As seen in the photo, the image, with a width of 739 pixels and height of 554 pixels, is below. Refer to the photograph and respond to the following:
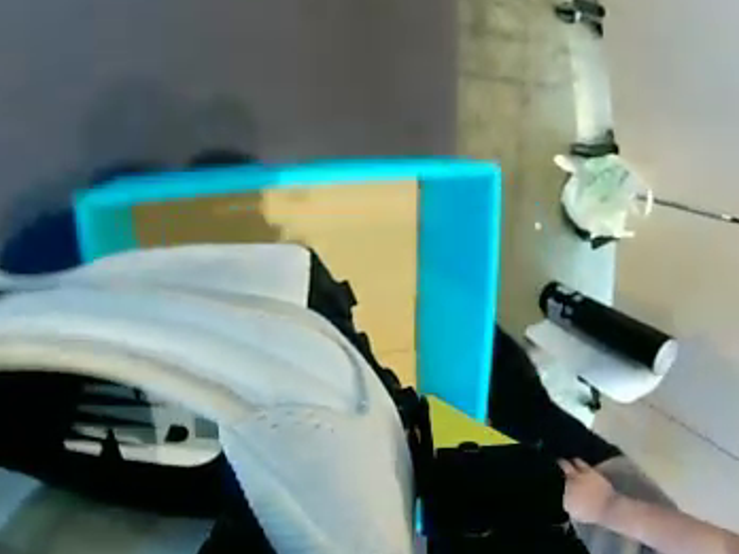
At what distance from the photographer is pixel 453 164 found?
31.0 cm

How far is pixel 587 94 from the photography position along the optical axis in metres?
1.407

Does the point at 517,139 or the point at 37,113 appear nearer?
the point at 37,113

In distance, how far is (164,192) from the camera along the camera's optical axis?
25.1 cm

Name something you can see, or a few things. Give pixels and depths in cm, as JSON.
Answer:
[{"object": "box", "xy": [461, 266], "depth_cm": 38.9}]

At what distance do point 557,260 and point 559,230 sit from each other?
11.5cm

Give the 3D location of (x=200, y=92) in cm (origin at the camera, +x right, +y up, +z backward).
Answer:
(-15.5, 16.3, -35.9)

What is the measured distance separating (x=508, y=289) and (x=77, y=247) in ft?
4.634

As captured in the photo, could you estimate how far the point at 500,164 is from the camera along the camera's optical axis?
1380 millimetres

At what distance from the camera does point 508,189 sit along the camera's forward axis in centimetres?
141.9

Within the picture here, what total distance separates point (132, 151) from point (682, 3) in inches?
58.26

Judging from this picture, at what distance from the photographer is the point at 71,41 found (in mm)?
299

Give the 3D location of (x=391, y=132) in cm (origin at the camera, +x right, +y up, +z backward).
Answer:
(2.2, 14.4, -43.0)

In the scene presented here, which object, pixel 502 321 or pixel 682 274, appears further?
pixel 502 321

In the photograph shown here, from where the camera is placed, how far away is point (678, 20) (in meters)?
0.961

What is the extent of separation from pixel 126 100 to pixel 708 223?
4.847 ft

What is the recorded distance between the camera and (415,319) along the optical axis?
1.640 ft

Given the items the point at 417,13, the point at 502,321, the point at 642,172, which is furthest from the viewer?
the point at 502,321
